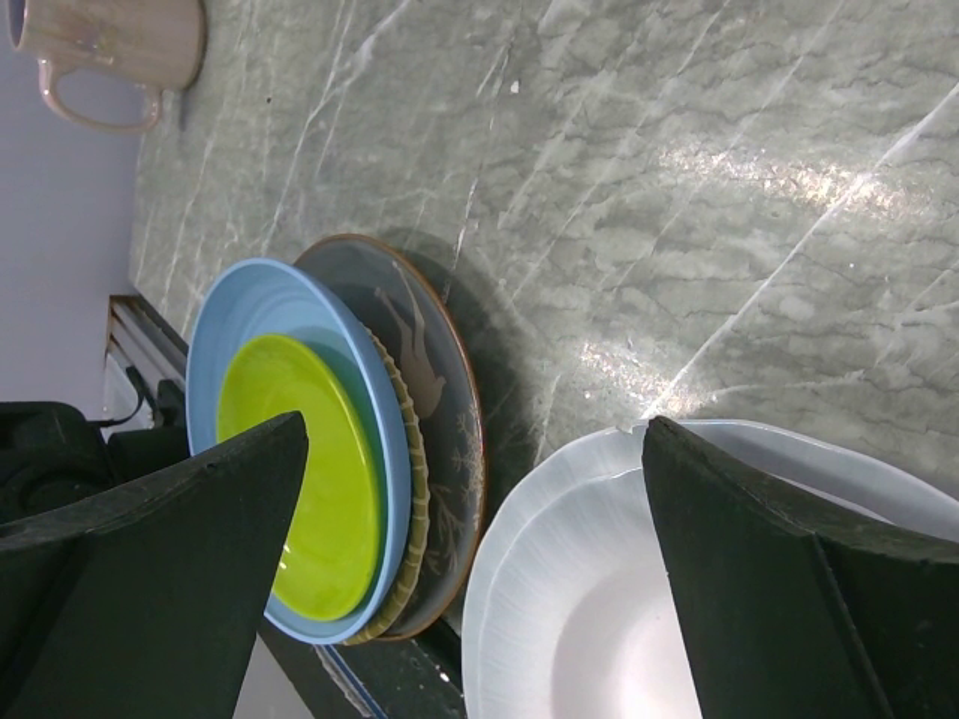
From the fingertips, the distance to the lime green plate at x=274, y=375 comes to 7.8 inches.
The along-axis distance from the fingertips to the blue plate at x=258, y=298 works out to 5.8 inches.
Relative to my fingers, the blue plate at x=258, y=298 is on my left.
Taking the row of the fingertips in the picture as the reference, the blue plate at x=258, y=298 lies above it.
